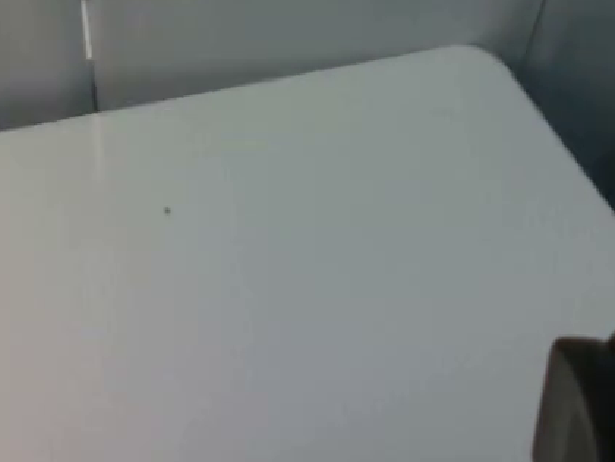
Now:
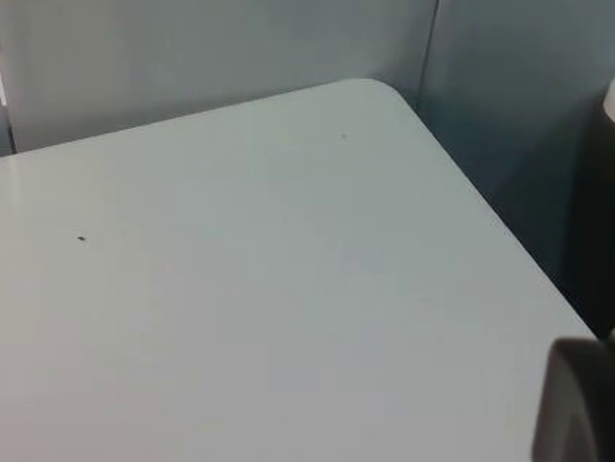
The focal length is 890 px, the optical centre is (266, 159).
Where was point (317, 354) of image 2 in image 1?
[421, 348]
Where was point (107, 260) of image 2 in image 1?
[196, 232]
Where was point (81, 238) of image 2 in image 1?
[167, 210]
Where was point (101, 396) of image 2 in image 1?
[193, 380]
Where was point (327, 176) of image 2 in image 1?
[428, 153]
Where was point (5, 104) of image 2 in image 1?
[90, 57]
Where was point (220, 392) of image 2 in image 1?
[318, 384]
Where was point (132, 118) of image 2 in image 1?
[220, 79]
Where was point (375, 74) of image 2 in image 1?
[479, 42]
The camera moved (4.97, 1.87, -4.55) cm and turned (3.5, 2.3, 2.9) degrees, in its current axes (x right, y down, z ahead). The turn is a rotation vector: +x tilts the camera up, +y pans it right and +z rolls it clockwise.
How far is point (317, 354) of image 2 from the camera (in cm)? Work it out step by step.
Same point in image 1: (421, 348)
Lens distortion: small
With the camera's turn undone = (421, 348) rotated by (-3.5, -2.3, -2.9) degrees = (397, 397)
Shift in x = 397 - 317 = 80 px
Pixels from centre = 397 - 266 = 131 px
Depth = (focal length × move right - pixels from centre × move ahead) / shift = (890 × 4.97 - 131 × (-4.55)) / 80 = (4423.3 - (-596.05)) / 80 = 5019.35 / 80 = 62.7 cm
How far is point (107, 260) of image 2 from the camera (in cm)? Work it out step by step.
Same point in image 1: (196, 232)
Lens distortion: small
With the camera's turn undone = (196, 232) rotated by (-3.5, -2.3, -2.9) degrees = (165, 292)
Shift in x = 165 - 107 = 58 px
Pixels from centre = 165 - 266 = -101 px
Depth = (focal length × move right - pixels from centre × move ahead) / shift = (890 × 4.97 - (-101) × (-4.55)) / 58 = (4423.3 - 459.55) / 58 = 3963.75 / 58 = 68.3 cm
